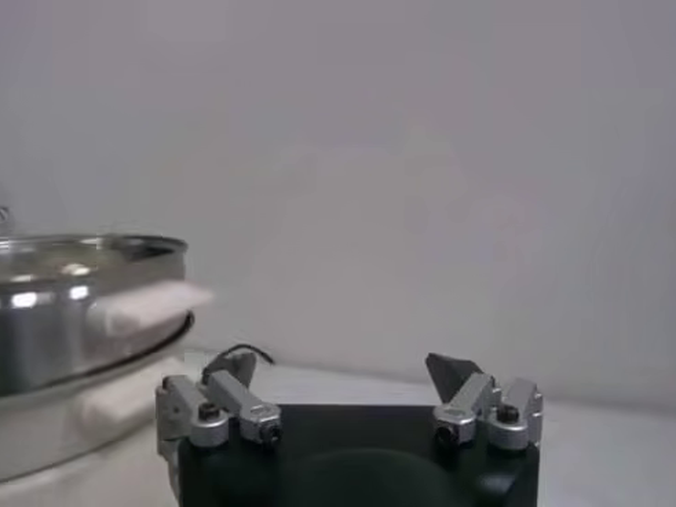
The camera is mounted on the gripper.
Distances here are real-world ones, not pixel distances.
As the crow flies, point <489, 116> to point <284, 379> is 45.0 centimetres.
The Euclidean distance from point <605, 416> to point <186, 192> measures 67.7 centimetres.
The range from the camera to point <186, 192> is 72.1 centimetres.
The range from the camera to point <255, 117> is 66.3 centimetres.
